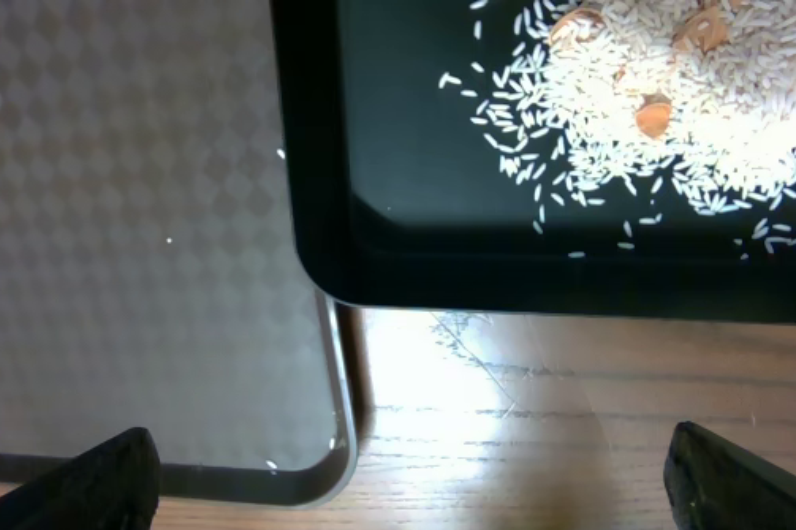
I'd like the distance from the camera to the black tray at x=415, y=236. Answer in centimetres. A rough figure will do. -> The black tray at x=415, y=236 sits about 23 cm away.
